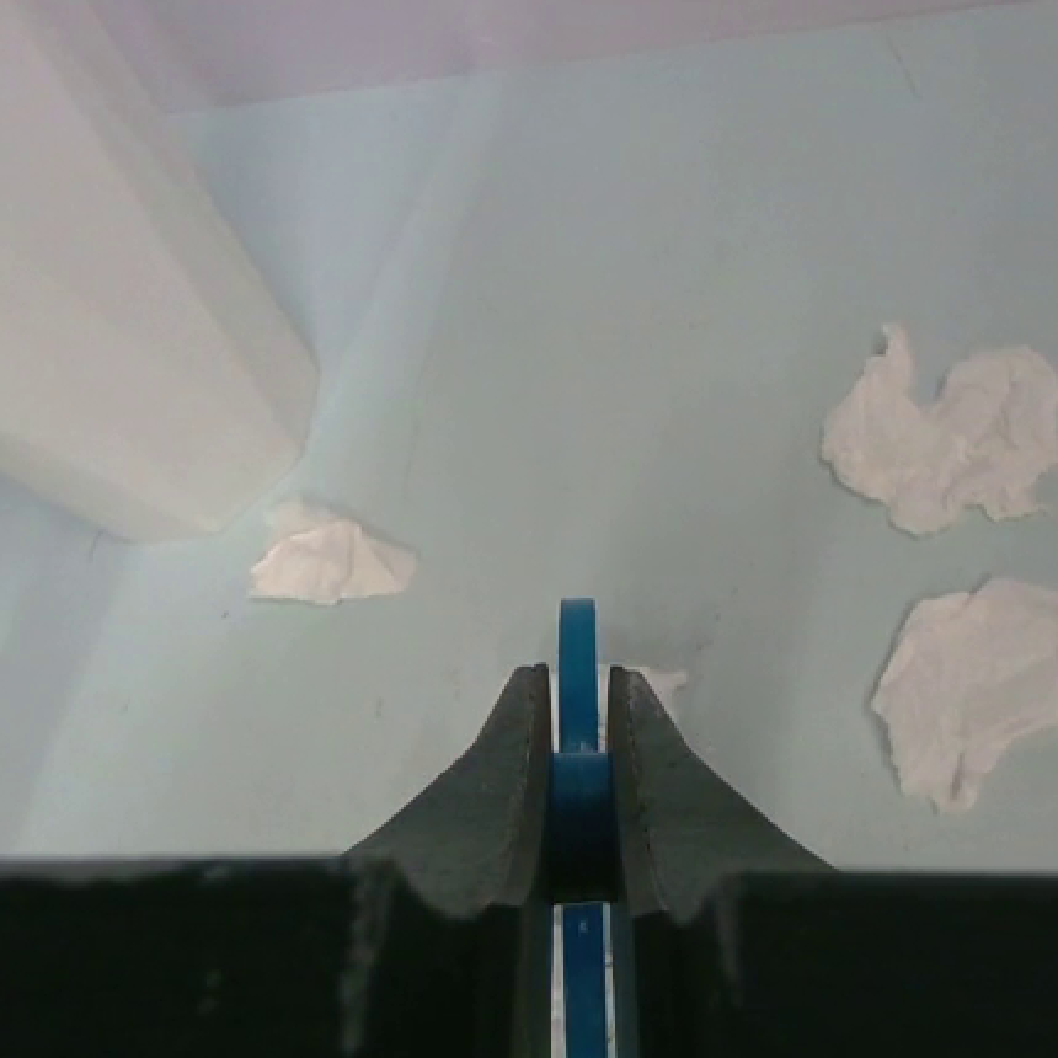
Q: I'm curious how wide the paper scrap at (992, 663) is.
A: 6.5 centimetres
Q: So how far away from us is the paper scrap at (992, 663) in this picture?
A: 37.7 centimetres
